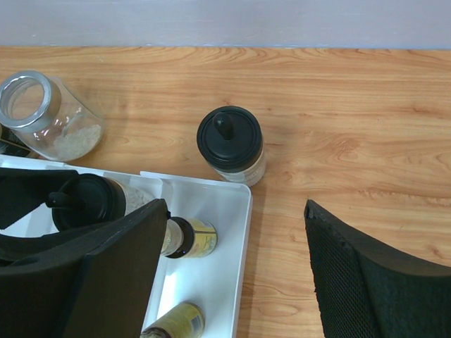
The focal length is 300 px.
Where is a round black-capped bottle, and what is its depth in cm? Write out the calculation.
Location: (229, 132)
Edge pixels: (199, 150), (263, 143)
Span in pixels = √((263 - 199)² + (150 - 143)²) = 64 px
True span ≈ 6.1 cm
Depth = focal length · true span / span in pixels = 300 · 6.1 / 64 = 28.6 cm
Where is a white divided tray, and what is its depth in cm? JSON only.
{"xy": [200, 281], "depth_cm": 35.9}
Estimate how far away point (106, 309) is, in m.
0.087
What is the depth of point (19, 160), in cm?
38.2
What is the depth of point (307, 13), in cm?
36.1
